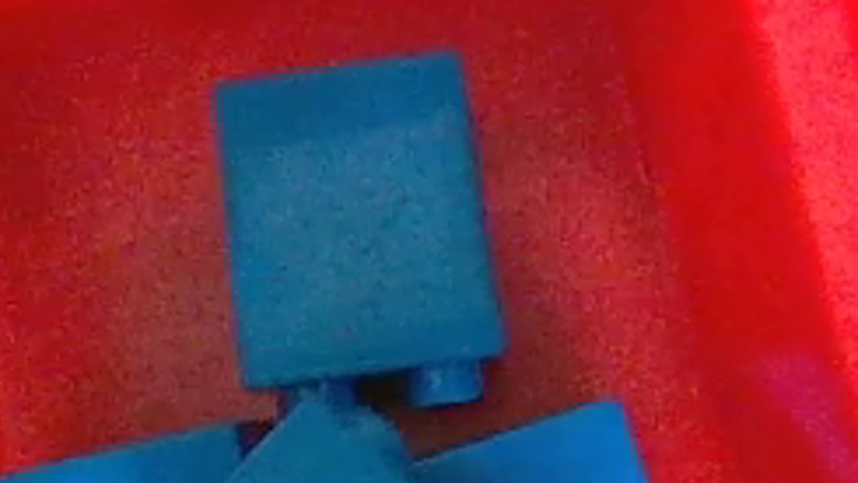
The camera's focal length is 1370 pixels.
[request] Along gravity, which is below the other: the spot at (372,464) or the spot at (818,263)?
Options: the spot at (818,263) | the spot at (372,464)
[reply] the spot at (372,464)
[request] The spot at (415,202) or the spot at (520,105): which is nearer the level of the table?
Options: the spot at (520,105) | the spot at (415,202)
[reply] the spot at (520,105)
